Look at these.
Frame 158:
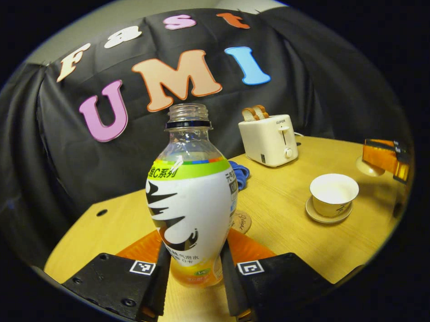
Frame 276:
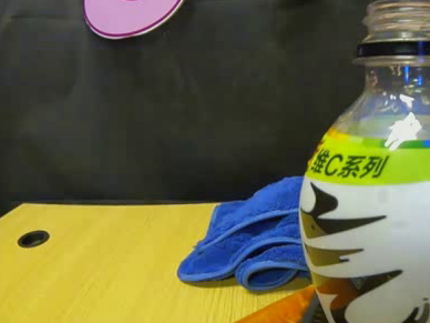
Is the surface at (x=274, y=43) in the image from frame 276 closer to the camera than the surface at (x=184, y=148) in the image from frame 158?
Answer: No.
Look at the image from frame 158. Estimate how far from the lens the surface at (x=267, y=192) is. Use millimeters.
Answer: ~346 millimetres.
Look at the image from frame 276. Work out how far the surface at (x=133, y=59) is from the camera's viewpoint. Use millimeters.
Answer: ~691 millimetres.
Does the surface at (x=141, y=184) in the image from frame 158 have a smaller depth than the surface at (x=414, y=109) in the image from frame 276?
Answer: No.
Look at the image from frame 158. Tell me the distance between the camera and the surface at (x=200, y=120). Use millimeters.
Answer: ~94 millimetres.
